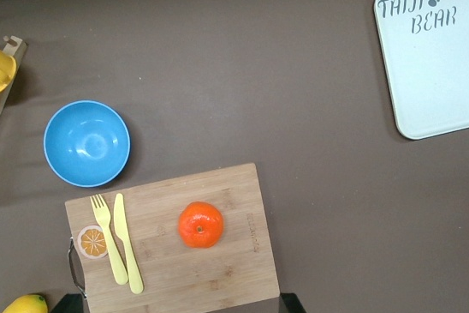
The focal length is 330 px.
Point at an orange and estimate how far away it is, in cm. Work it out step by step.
Location: (201, 220)
Endpoints: (201, 201), (201, 247)
Span in pixels = 247 − 201 = 46 px
Real span ≈ 7.0 cm
Depth = focal length × real span ÷ span in pixels = 330 × 7.0 ÷ 46 = 50.2 cm
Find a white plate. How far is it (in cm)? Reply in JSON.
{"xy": [424, 15], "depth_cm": 56.8}
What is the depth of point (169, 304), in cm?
56.7
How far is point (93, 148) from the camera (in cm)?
55.3
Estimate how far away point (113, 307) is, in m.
0.565
